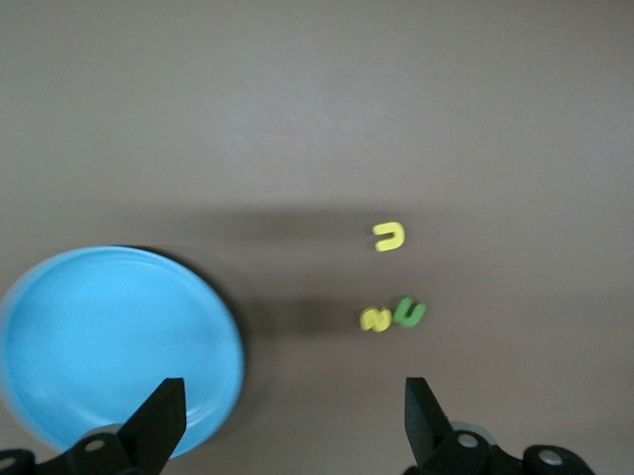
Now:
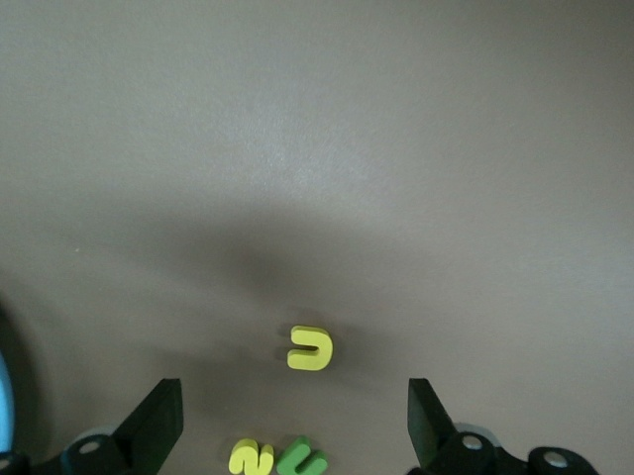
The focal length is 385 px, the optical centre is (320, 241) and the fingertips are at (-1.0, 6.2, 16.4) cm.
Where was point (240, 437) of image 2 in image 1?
[363, 308]
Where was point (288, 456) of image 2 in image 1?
[399, 307]
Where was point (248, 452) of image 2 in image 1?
[373, 312]
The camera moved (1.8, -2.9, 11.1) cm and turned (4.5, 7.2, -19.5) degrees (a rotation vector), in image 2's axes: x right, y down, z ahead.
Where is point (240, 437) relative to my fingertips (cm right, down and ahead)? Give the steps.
Same point in image 1: (363, 308)
Lens distortion: small
Corrected for the turn = (363, 308) rotated by (-4.5, -7.2, 19.5) degrees = (285, 341)
Shift in y = 341 - 437 = -96 px
Pixels from centre = 341 - 241 = 100 px
Depth = (focal length * move down - pixels from centre * move ahead) / shift = (385 * (-2.9) - 100 * 11.1) / (-96) = (-1116.5 - 1110) / (-96) = -2226.5 / (-96) = 23.2 cm
Right of the camera = (x - centre x) * depth / focal length = (240 - 320) * 23.2 / 385 = -4.8 cm
Down from the camera = (y - centre y) * depth / focal length = (437 - 241) * 23.2 / 385 = 11.8 cm
From the fingertips = (right, down, depth) - fingertips = (-4.8, 11.8, 23.2) - (-1.0, 6.2, 16.4) = (-3.8, 5.6, 6.8) cm
Would the fingertips close on that exact spot? no
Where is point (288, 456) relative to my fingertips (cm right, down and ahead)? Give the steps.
Same point in image 1: (399, 307)
Lens distortion: small
Corrected for the turn = (399, 307) rotated by (-4.5, -7.2, 19.5) degrees = (320, 352)
Shift in y = 352 - 456 = -104 px
Pixels from centre = 352 - 241 = 111 px
Depth = (focal length * move down - pixels from centre * move ahead) / shift = (385 * (-2.9) - 111 * 11.1) / (-104) = (-1116.5 - 1232.1) / (-104) = -2348.6 / (-104) = 22.6 cm
Right of the camera = (x - centre x) * depth / focal length = (288 - 320) * 22.6 / 385 = -1.9 cm
Down from the camera = (y - centre y) * depth / focal length = (456 - 241) * 22.6 / 385 = 12.6 cm
From the fingertips = (right, down, depth) - fingertips = (-1.9, 12.6, 22.6) - (-1.0, 6.2, 16.4) = (-0.9, 6.4, 6.2) cm
Would the fingertips close on that exact spot? no
